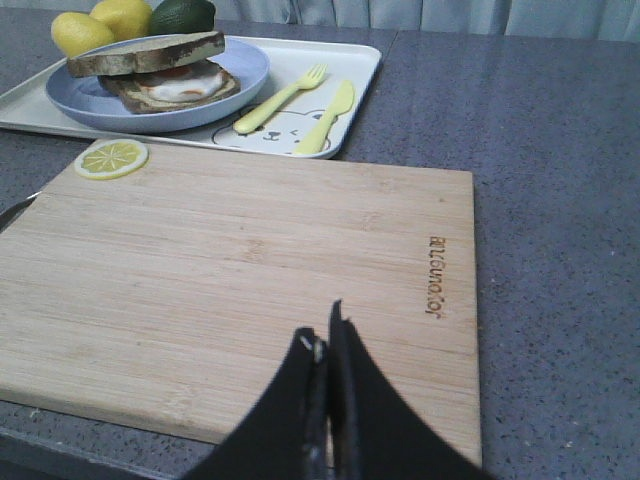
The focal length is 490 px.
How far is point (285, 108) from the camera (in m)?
0.508
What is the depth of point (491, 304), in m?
0.304
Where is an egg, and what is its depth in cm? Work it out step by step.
Pixel: (192, 82)
Edge pixels: (145, 92), (223, 75)
Apparent size = √((223 − 145)² + (92 − 75)²) = 80 px
Actual size ≈ 7.6 cm
Depth = focal length × actual size ÷ apparent size = 490 × 7.6 ÷ 80 = 46.5 cm
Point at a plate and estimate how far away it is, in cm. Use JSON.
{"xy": [81, 99], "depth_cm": 50.6}
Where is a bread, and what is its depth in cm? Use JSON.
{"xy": [154, 54], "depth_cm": 44.3}
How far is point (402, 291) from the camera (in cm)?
29.2
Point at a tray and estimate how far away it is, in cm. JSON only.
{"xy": [27, 110], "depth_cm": 52.3}
